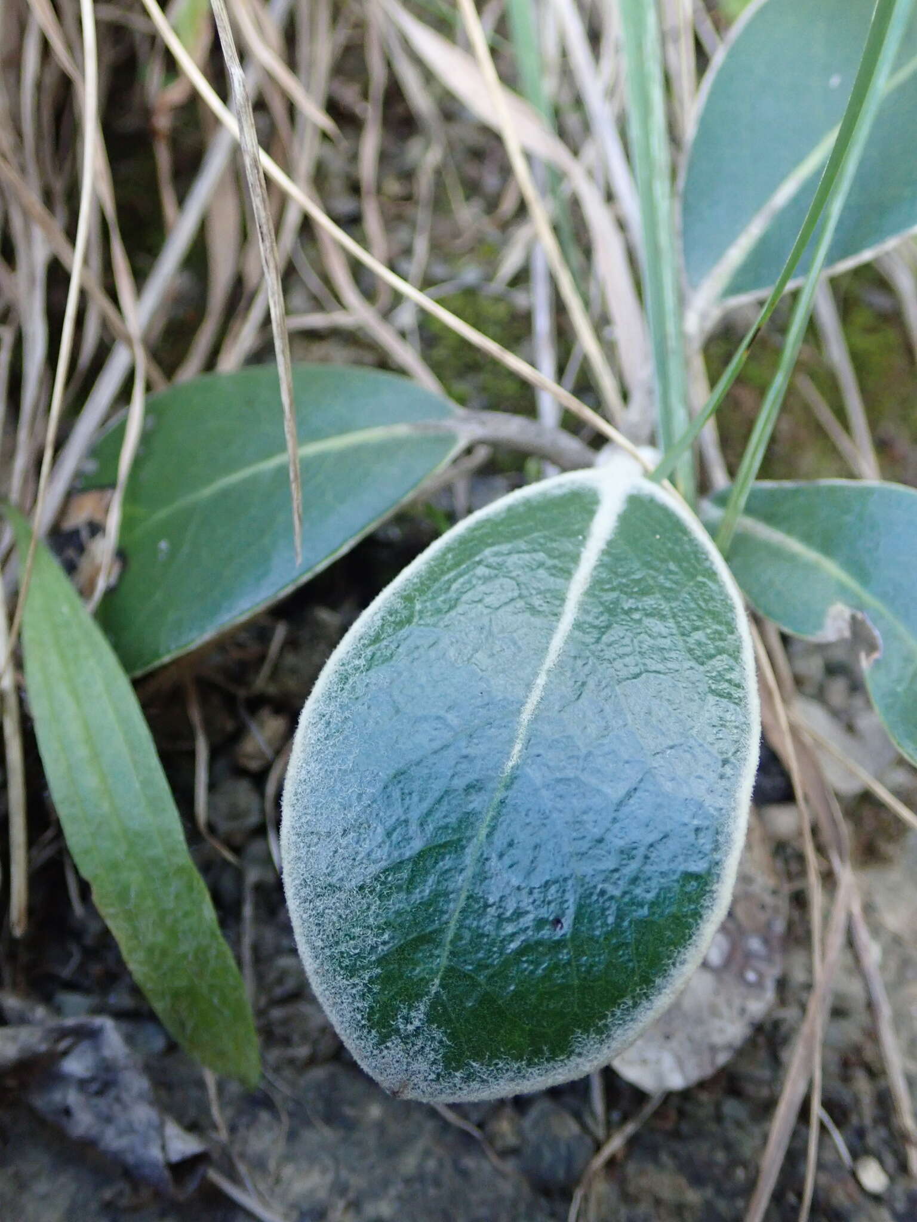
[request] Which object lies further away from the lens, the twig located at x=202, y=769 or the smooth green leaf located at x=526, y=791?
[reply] the twig
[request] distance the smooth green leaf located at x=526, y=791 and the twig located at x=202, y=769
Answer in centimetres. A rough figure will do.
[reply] 7 cm
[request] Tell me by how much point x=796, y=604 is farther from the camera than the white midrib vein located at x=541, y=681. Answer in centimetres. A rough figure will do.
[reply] 3 cm
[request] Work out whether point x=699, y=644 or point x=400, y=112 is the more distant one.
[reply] point x=400, y=112
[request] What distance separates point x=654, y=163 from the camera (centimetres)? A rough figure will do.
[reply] 20 cm
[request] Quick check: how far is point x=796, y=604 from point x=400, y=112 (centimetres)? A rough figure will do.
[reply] 14 cm
